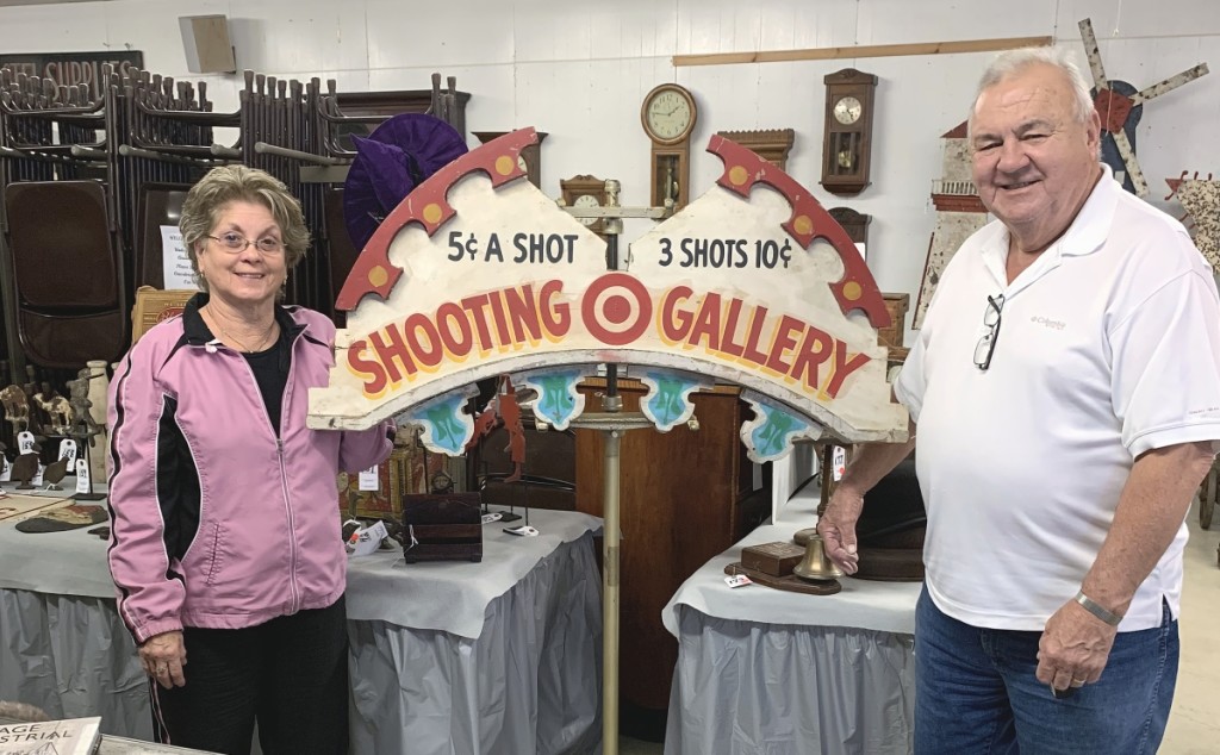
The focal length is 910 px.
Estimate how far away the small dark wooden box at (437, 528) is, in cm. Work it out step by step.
Edges: (402, 527), (482, 527)
Real span ≈ 18.7 cm
Span in the image = 482 − 402 = 80 px
Distance = focal length × real span / span in the image = 910 × 18.7 / 80 = 212.7 cm
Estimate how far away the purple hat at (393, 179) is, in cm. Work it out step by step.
Edges: (349, 236), (460, 133)
Real span ≈ 28.2 cm
Span in the image = √((460 − 349)² + (236 − 133)²) = 151 px
Distance = focal length × real span / span in the image = 910 × 28.2 / 151 = 169.9 cm
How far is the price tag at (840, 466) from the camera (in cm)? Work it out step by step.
Edges: (841, 446), (838, 481)
Real span ≈ 8.6 cm
Span in the image = √((841 − 838)² + (481 − 446)²) = 35 px
Distance = focal length × real span / span in the image = 910 × 8.6 / 35 = 223.6 cm
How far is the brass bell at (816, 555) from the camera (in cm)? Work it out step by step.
Edges: (793, 573), (843, 573)
Real span ≈ 10.7 cm
Span in the image = 843 − 793 = 50 px
Distance = focal length × real span / span in the image = 910 × 10.7 / 50 = 194.7 cm
